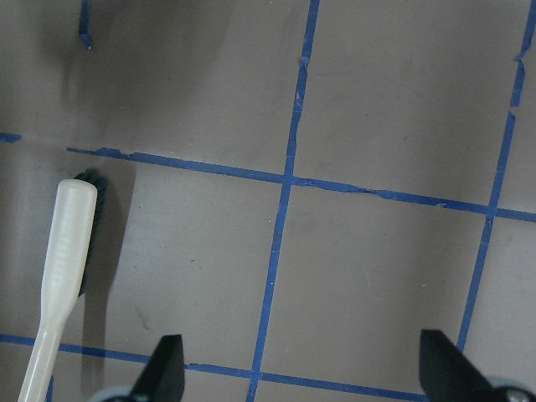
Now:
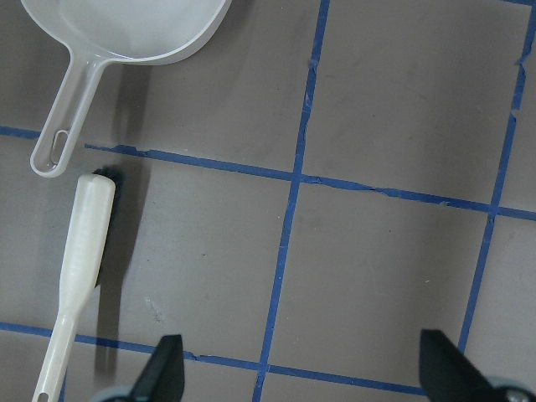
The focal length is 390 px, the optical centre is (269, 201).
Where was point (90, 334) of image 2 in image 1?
[75, 343]
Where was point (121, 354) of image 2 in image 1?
[109, 363]
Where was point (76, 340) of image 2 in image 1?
[61, 349]
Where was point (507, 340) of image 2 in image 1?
[506, 344]
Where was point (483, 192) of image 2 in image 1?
[481, 193]
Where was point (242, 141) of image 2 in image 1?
[231, 143]
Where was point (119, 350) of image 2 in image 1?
[106, 359]
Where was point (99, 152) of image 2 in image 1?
[81, 155]
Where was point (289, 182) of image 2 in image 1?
[280, 185]
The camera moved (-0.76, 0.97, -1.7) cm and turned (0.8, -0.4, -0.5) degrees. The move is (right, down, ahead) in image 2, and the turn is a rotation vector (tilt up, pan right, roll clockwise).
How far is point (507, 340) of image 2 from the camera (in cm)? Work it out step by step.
In image 1: (506, 344)
Lens distortion: small
With the camera's turn undone = (506, 344) rotated by (-0.8, 0.4, 0.5) degrees = (510, 353)
Disparity in y = 353 - 340 = 13 px
Pixels from centre = 353 - 201 = 152 px
Depth = (focal length * move down - pixels from centre * move ahead) / disparity = (390 * 0.97 - 152 * (-1.7)) / 13 = (378.3 - (-258.4)) / 13 = 636.7 / 13 = 49.0 cm
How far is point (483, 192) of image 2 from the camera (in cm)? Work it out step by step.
In image 1: (481, 193)
Lens distortion: small
With the camera's turn undone = (481, 193) rotated by (-0.8, 0.4, 0.5) degrees = (485, 200)
Disparity in y = 200 - 192 = 8 px, too small to triangulate
Depth by eye ≈ 46.1 cm
